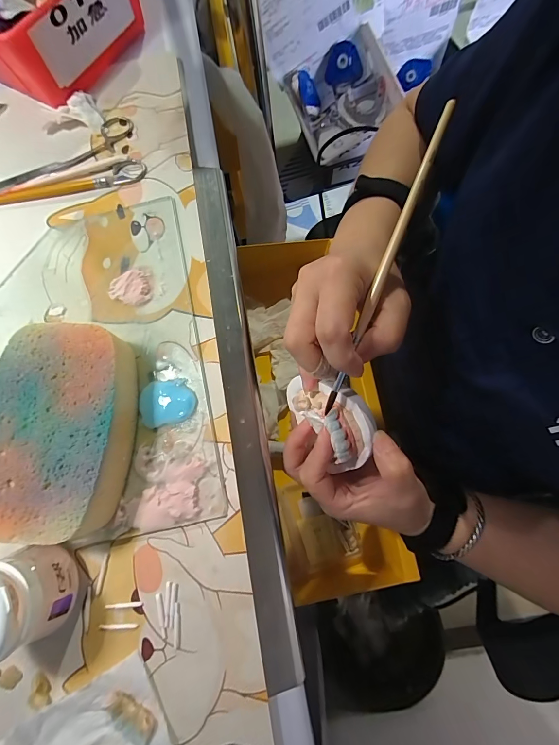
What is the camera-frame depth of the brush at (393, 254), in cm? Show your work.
Edge pixels: (449, 100), (328, 415)
True span across the line of sight ≈ 20.4 cm
Span in the image = √((449 − 328)² + (415 − 100)²) = 337 px
Focal length ≈ 340 px
Depth = focal length × true span / span in the image = 340 × 20.4 / 337 = 20.6 cm
